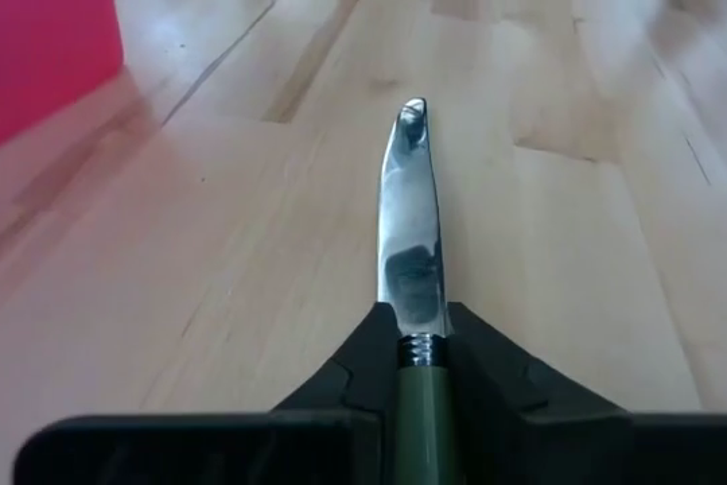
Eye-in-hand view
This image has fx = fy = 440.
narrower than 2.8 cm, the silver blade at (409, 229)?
yes
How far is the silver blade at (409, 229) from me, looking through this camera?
roughly 10.4 cm
